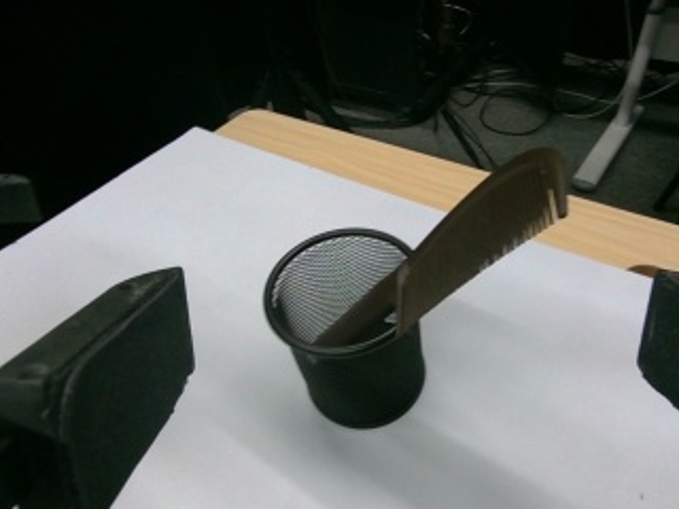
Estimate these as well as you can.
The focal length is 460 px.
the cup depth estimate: 26 centimeters.
